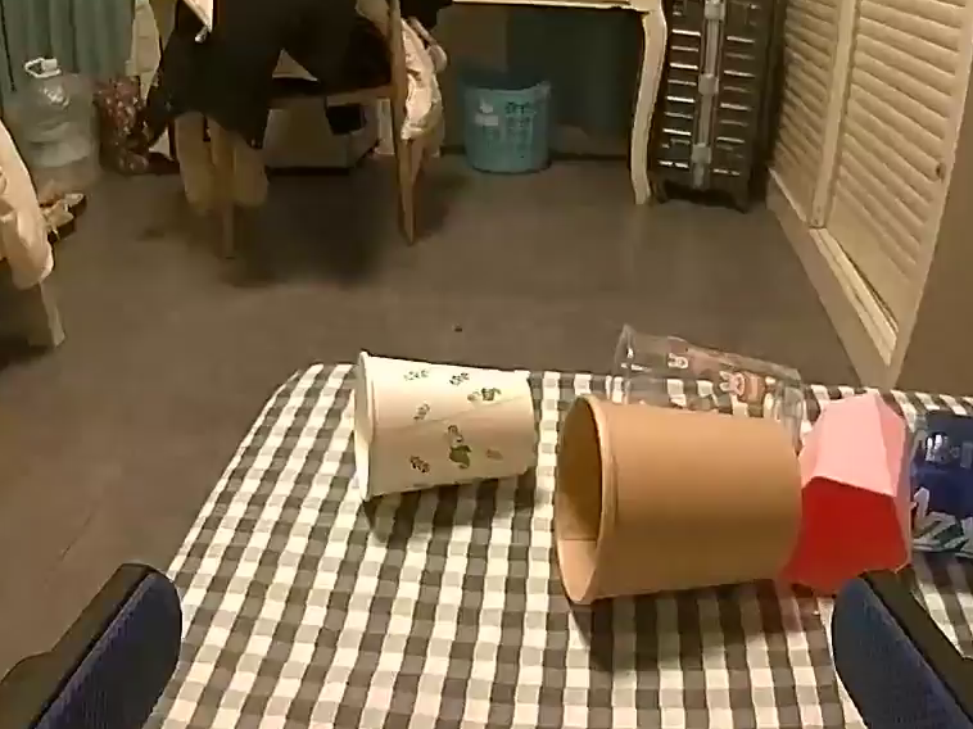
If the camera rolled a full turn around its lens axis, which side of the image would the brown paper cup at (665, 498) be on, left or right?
right
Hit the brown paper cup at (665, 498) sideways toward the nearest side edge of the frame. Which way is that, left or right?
right
